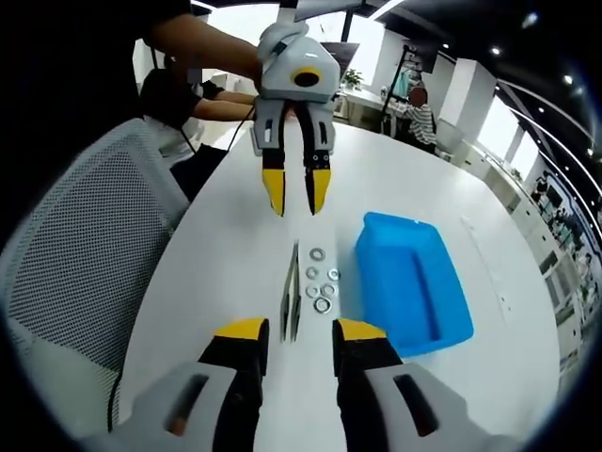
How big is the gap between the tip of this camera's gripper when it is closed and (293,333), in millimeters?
63

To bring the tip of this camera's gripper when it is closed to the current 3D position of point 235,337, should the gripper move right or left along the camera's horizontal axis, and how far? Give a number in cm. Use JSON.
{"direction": "left", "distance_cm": 3.5}

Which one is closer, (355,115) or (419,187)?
(419,187)

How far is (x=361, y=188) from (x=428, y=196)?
0.20 metres

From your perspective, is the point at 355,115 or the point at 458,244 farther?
the point at 355,115

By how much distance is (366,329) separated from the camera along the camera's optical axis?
88 mm

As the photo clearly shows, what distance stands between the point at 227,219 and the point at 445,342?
0.973ft

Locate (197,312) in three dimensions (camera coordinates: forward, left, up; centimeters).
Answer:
(16.8, 10.5, -8.2)

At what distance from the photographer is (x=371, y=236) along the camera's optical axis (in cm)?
21.1

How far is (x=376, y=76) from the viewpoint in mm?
2864

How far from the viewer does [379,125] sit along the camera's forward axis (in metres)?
1.85

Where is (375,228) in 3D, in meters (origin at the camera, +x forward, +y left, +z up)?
(0.245, -0.095, 0.003)

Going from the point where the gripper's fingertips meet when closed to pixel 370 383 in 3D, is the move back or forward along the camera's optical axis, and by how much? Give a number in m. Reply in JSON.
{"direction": "back", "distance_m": 0.076}

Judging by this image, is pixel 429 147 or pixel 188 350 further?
pixel 429 147

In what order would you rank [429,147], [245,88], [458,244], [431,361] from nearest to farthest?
[431,361] < [458,244] < [429,147] < [245,88]

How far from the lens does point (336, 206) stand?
12.43 inches

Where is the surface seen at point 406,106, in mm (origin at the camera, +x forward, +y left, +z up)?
(1623, -1132, 1335)

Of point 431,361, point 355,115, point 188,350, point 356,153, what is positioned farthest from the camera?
point 355,115

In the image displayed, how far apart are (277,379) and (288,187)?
0.28m

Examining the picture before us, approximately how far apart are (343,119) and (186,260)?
3.40 metres

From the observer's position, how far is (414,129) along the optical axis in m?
1.73

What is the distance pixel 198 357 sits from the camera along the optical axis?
0.14m

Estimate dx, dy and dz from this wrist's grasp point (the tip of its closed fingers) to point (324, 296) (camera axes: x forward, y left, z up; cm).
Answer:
(8.2, -2.0, -0.9)

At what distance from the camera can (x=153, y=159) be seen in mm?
197

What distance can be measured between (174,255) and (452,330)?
34.6 centimetres

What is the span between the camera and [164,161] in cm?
21.7

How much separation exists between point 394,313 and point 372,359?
6.40 inches
